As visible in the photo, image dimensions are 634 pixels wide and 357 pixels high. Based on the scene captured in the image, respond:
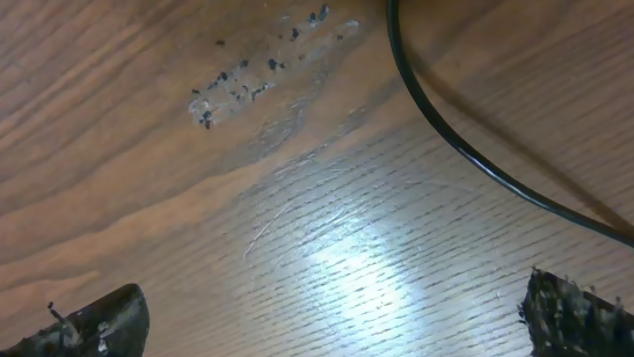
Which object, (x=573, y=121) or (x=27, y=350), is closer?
(x=27, y=350)

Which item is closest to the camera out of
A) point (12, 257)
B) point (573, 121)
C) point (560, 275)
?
point (573, 121)

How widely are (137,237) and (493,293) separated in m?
0.183

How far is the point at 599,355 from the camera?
68mm

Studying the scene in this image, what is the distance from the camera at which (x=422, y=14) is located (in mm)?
147

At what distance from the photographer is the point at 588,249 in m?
0.169

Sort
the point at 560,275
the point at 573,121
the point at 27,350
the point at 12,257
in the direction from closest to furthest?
1. the point at 27,350
2. the point at 573,121
3. the point at 560,275
4. the point at 12,257

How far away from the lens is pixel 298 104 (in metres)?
0.164

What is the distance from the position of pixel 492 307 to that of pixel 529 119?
0.094m

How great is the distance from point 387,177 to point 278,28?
79 mm

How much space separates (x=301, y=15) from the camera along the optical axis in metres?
0.153

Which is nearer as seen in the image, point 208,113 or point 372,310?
point 208,113

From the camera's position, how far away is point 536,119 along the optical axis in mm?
154

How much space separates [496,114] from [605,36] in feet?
0.155

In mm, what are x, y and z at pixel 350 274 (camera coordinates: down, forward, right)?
(48, 188, 17)

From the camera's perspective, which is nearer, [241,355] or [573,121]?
[573,121]

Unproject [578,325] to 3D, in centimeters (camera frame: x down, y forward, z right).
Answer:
(3.0, 7.4, 5.4)

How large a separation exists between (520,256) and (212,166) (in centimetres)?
15.2

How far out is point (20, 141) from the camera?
0.616 feet

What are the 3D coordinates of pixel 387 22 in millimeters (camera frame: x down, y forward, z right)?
(-61, 148, 28)

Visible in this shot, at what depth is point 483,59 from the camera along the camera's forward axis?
14.9 cm

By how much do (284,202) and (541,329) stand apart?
4.66 inches

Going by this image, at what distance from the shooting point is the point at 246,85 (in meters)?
0.164
